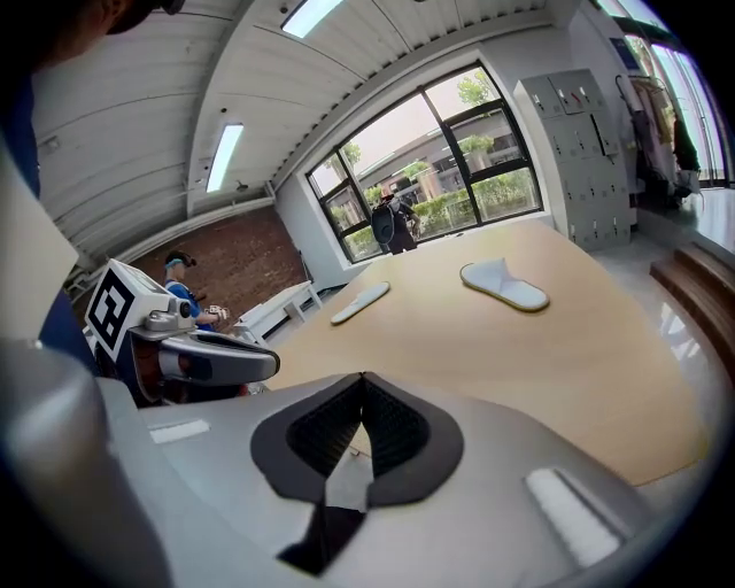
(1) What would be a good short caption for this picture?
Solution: Gripper facing two slippers on a table
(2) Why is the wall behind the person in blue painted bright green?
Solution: It isn't green; it's brown.
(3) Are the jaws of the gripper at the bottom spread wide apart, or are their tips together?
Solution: Tips together
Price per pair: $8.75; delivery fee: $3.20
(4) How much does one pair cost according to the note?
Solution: $8.75
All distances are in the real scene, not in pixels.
(5) Give me the direct distance from point [217, 293] to point [264, 226].
Solution: 164 cm
(6) For this image, is the slippers located at [362, 302] less than 100 cm away from the camera?
Solution: yes
(7) Next, the distance between point [338, 332] and the slippers located at [362, 302].
Solution: 15 cm
